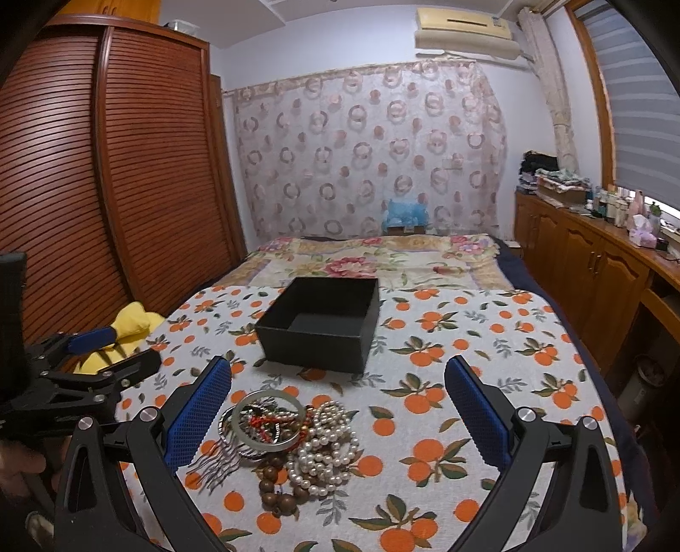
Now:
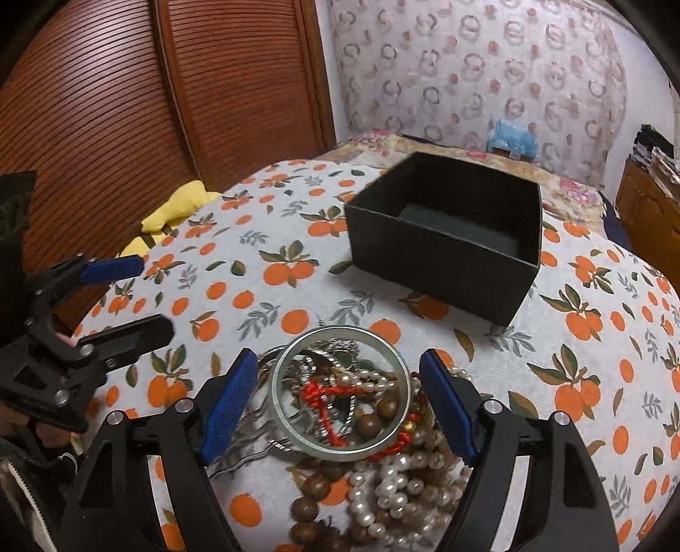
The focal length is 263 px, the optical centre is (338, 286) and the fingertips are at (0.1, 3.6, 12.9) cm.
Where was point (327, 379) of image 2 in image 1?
[261, 417]
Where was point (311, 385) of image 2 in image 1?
[253, 419]
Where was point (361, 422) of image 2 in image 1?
[284, 435]
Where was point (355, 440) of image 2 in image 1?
[283, 444]
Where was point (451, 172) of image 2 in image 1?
[319, 287]
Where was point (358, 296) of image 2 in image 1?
[272, 376]
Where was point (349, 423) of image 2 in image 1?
[277, 437]
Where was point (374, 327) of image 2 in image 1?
[283, 390]
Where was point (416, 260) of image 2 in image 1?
[298, 350]
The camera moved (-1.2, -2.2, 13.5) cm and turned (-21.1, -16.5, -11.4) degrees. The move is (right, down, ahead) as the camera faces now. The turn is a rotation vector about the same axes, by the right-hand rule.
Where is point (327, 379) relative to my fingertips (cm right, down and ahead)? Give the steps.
In image 1: (261, 417)
Lens distortion: too large to triangulate
Depth by eye ≈ 12.7 cm
Right of the camera ≈ -0.6 cm
Down from the camera ≈ 4.7 cm
From the fingertips = (right, down, depth) − fingertips = (-0.6, 4.7, 12.7) − (0.1, 3.6, 12.9) = (-0.7, 1.1, -0.2) cm
Between the fingers? yes
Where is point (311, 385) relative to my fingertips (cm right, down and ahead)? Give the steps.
In image 1: (253, 419)
Lens distortion: too large to triangulate
Depth by eye ≈ 11.7 cm
Right of the camera ≈ -1.3 cm
Down from the camera ≈ 4.7 cm
From the fingertips = (right, down, depth) − fingertips = (-1.3, 4.7, 11.7) − (0.1, 3.6, 12.9) = (-1.4, 1.1, -1.2) cm
Between the fingers? yes
